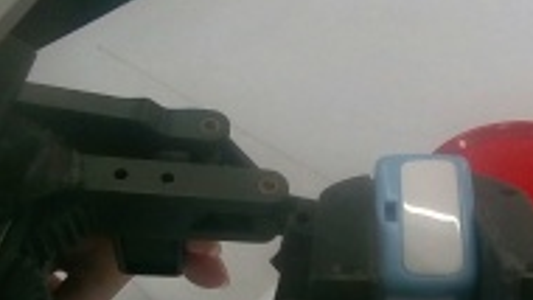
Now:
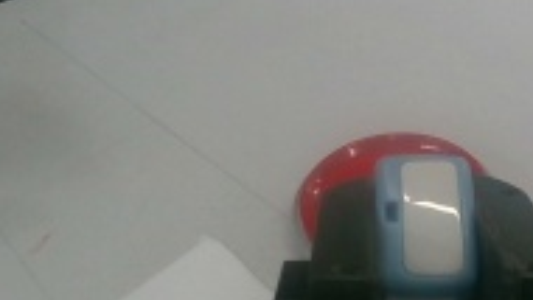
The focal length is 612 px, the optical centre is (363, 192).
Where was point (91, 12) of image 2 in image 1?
[163, 31]
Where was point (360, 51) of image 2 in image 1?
[442, 42]
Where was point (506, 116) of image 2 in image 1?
out of view
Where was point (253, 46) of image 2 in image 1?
[331, 47]
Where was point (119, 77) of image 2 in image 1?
[201, 91]
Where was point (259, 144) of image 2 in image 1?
[354, 146]
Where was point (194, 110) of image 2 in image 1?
[282, 118]
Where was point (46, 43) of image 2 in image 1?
[124, 65]
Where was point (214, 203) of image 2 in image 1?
hidden
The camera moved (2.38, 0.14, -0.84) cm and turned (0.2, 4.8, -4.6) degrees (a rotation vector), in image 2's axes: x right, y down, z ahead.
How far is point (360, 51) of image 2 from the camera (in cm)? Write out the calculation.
Same point in image 1: (442, 42)
Lens distortion: small
Without the rotation = (442, 42) rotated by (-0.2, -4.8, 4.6) degrees = (402, 50)
Parallax in x = 402 - 360 = 42 px
Pixels from centre = 402 - 363 = 39 px
Depth = (focal length · move right - pixels from centre · move ahead) / parallax = (612 · 2.38 - 39 · (-0.84)) / 42 = (1456.56 - (-32.76)) / 42 = 1489.32 / 42 = 35.5 cm
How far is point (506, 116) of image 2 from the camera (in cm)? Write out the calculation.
Same point in image 1: out of view, so can't triangulate
Depth by eye ≈ 29.5 cm
